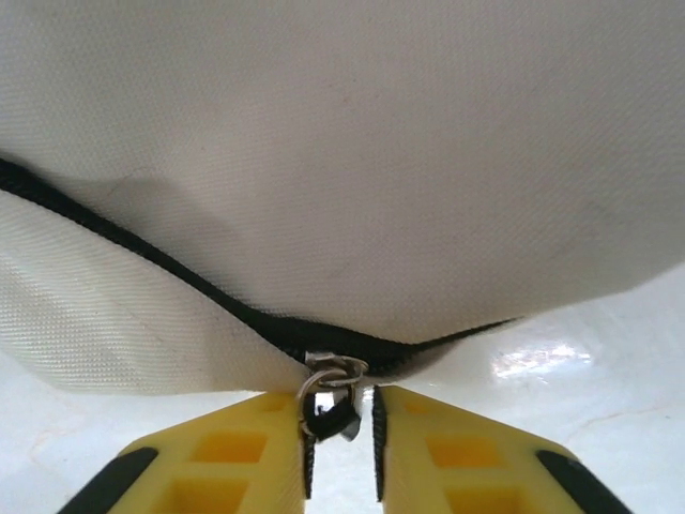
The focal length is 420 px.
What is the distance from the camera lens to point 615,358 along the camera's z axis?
103mm

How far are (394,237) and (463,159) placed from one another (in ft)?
0.078

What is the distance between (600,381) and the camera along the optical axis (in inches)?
4.11

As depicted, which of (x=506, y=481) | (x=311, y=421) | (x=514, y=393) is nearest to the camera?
(x=506, y=481)

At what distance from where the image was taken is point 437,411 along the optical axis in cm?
7.7

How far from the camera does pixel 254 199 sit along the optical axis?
95mm

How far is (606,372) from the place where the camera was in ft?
0.340

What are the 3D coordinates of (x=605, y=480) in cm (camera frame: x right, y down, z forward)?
(7.0, 5.9, 10.9)

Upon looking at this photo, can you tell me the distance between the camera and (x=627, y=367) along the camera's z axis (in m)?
0.103

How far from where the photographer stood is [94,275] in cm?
9.3

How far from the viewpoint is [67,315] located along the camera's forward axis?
9.4 centimetres

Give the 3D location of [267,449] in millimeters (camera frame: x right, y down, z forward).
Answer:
(-11, 31, 66)

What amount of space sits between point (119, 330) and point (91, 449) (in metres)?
0.061

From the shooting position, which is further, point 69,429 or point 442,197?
point 69,429

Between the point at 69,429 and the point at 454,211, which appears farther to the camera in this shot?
the point at 69,429

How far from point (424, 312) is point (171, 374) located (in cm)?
5.7

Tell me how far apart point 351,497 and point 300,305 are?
0.211 ft

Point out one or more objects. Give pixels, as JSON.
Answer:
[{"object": "black zipper", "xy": [161, 262]}]
